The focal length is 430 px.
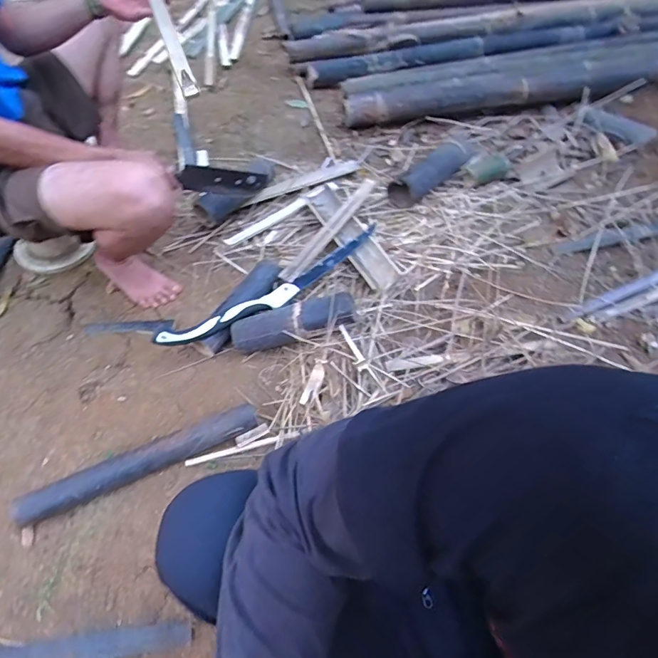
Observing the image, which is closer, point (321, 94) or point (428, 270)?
point (428, 270)

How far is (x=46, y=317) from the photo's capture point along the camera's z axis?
1.057 meters

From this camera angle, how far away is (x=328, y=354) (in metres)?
0.925

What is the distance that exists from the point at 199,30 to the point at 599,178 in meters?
1.712

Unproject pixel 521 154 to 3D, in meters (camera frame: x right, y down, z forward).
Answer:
(0.613, -0.557, 1.381)

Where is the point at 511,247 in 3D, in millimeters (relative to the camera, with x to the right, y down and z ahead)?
(477, -213, 1132)

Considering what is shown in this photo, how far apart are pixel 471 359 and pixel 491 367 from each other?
42 mm

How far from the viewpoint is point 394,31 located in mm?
1641

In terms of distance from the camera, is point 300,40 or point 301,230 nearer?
point 301,230

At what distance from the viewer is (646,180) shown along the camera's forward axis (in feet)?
4.177

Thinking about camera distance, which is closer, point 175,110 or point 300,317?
point 300,317

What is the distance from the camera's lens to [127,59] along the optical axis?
168.0cm

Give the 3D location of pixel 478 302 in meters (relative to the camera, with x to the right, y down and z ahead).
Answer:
(0.352, -0.063, 1.019)

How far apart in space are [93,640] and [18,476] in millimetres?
351

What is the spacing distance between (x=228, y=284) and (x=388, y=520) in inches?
37.45

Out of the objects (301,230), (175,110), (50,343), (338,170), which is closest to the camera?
(50,343)

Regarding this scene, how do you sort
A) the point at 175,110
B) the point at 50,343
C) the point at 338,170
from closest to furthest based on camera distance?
the point at 50,343 → the point at 338,170 → the point at 175,110

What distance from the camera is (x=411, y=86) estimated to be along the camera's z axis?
1414 millimetres

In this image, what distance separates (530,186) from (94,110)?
120.7 centimetres

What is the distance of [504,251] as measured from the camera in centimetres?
111.1

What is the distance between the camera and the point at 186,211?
4.109 feet

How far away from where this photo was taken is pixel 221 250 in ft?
3.814

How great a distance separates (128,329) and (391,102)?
1086 millimetres
